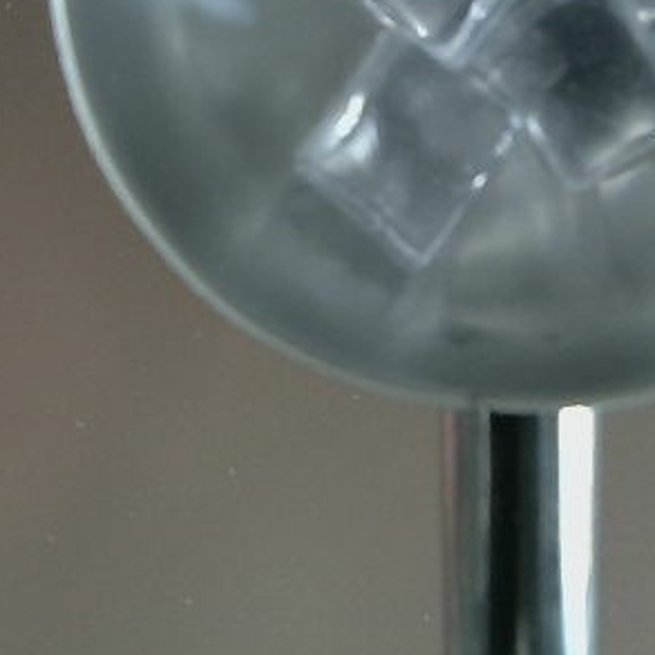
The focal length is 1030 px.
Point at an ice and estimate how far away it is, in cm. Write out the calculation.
Pixel: (412, 137)
Opposite edges: (355, 215), (461, 71)
Span in pixels = sqrt((461 - 355)^2 + (215 - 71)^2) = 179 px
Real span: about 1.9 cm
Distance from the camera = focal length * real span / span in pixels = 1030 * 1.9 / 179 = 10.9 cm
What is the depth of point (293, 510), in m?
0.34
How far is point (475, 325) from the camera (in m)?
0.10
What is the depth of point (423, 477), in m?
0.34
